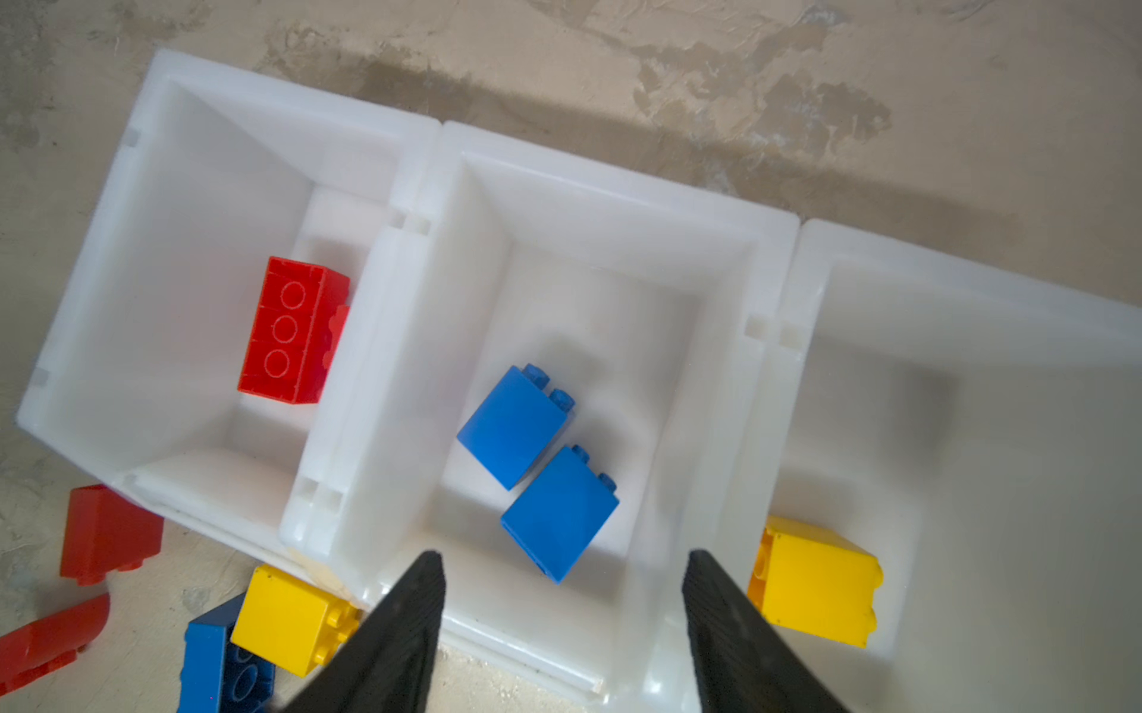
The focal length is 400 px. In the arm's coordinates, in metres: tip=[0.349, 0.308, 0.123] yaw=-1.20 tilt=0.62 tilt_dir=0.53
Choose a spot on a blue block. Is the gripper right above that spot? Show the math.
Blue block: pixel (565, 506)
Going straight down, the gripper lands at: (580, 508)
Offset right in the image: about -0.006 m
Offset up in the image: about 0.000 m
Image right, in the arm's axes = (cos(yaw), sin(yaw)) = (cos(-1.20), sin(-1.20)) = (0.362, -0.932)
Image up, in the arm's axes = (-sin(yaw), cos(yaw)) = (0.932, 0.362)
Move = offset right * image right + offset up * image up = -0.006 * (0.362, -0.932) + 0.000 * (0.932, 0.362) = (-0.002, 0.006) m
Target = tip + move = (0.349, 0.308) + (-0.002, 0.006) = (0.347, 0.314) m
Length of the move = sqrt((-0.002)^2 + 0.006^2) = 0.006 m
Lined up (within 0.02 m)? 0.006 < 0.02, so yes
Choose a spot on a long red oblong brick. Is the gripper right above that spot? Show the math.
Long red oblong brick: pixel (303, 290)
Going straight down, the gripper lands at: (580, 508)
Offset right in the image: about -0.136 m
Offset up in the image: about 0.092 m
Image right, in the arm's axes = (cos(yaw), sin(yaw)) = (cos(-1.20), sin(-1.20)) = (0.362, -0.932)
Image up, in the arm's axes = (-sin(yaw), cos(yaw)) = (0.932, 0.362)
Move = offset right * image right + offset up * image up = -0.136 * (0.362, -0.932) + 0.092 * (0.932, 0.362) = (0.037, 0.160) m
Target = tip + move = (0.349, 0.308) + (0.037, 0.160) = (0.386, 0.468) m
Length of the move = sqrt(0.037^2 + 0.160^2) = 0.164 m
Lined up (within 0.02 m)? 0.164 >= 0.02, so no
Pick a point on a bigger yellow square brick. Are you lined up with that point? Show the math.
Bigger yellow square brick: pixel (295, 622)
Going straight down, the gripper lands at: (580, 508)
Offset right in the image: about -0.126 m
Offset up in the image: about -0.049 m
Image right, in the arm's axes = (cos(yaw), sin(yaw)) = (cos(-1.20), sin(-1.20)) = (0.362, -0.932)
Image up, in the arm's axes = (-sin(yaw), cos(yaw)) = (0.932, 0.362)
Move = offset right * image right + offset up * image up = -0.126 * (0.362, -0.932) + (-0.049) * (0.932, 0.362) = (-0.091, 0.100) m
Target = tip + move = (0.349, 0.308) + (-0.091, 0.100) = (0.258, 0.408) m
Length of the move = sqrt((-0.091)^2 + 0.100^2) = 0.135 m
Lined up (within 0.02 m)? 0.135 >= 0.02, so no
